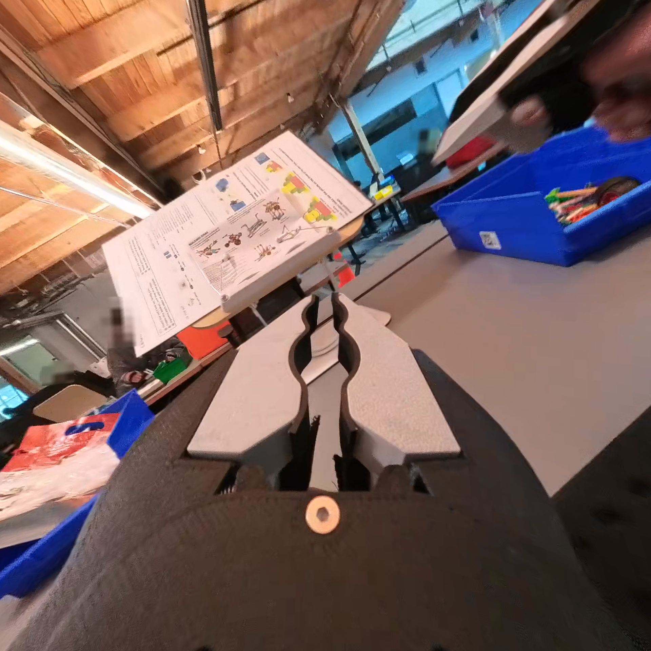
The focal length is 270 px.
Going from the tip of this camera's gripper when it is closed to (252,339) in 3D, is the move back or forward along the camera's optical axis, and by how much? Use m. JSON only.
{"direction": "back", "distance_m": 0.052}

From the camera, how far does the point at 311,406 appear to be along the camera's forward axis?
37.9cm

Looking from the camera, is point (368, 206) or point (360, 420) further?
point (368, 206)

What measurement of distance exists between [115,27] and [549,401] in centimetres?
418.3

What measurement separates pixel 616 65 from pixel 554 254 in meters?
0.23

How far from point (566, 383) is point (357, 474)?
18.7 cm

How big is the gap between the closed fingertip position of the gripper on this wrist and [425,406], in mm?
90

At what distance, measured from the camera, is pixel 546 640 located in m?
0.04

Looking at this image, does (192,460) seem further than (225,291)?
No

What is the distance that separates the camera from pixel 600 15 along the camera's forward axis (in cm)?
14.0

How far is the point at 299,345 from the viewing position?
0.10m

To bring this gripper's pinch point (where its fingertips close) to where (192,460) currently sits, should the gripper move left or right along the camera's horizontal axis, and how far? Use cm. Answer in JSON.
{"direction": "left", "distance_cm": 3.0}

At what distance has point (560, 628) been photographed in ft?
0.12

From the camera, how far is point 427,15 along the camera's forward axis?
481.0 cm

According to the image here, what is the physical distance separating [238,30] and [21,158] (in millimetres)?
3082

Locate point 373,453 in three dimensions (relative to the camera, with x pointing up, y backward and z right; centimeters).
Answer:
(-3.2, -6.8, 1.2)

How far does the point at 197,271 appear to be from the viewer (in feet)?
1.49

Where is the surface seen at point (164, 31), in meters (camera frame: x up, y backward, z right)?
(2.820, -2.616, -1.538)

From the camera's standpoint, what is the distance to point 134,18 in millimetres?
2529

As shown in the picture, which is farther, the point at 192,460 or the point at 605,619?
the point at 192,460

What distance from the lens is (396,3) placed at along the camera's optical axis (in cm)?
415.2

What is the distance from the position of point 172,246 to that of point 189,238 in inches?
1.30

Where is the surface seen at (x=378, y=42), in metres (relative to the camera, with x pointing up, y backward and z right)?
(5.058, -4.877, 0.941)

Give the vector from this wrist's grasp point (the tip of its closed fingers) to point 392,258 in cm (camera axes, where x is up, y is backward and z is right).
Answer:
(17.1, -61.1, 18.6)

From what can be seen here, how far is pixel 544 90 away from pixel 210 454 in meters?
0.27

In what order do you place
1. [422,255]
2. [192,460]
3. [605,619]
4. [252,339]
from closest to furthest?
1. [605,619]
2. [192,460]
3. [252,339]
4. [422,255]

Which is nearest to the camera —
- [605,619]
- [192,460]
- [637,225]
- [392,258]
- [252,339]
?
[605,619]
